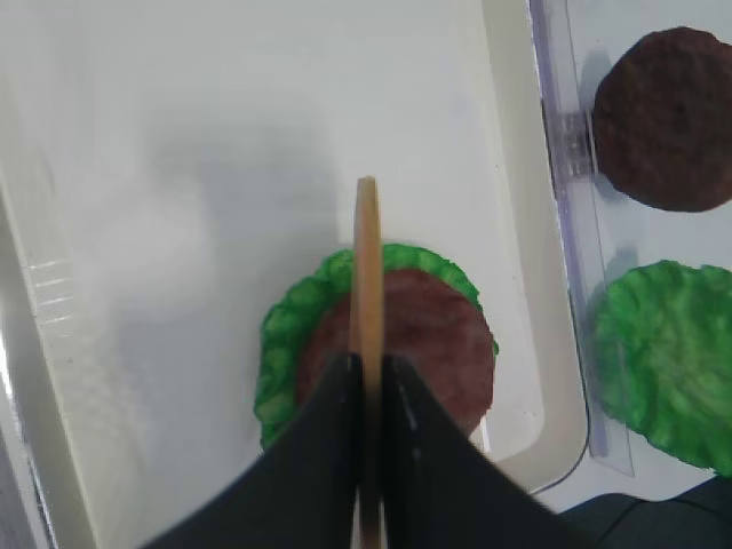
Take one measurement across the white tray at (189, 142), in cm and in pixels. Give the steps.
Physical span: about 24.0 cm
Opposite edges: (25, 281), (554, 206)
Apparent span = sqrt((554 - 25)^2 + (281 - 206)^2) = 534 px
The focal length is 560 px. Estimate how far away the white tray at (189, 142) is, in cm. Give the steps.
Distance from the camera = focal length * physical span / apparent span = 560 * 24.0 / 534 = 25.2 cm
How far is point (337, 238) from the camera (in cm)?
26.7
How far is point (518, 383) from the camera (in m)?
0.31
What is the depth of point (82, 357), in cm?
23.0
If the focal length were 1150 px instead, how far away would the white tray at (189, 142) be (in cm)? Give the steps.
Distance from the camera = focal length * physical span / apparent span = 1150 * 24.0 / 534 = 51.7 cm
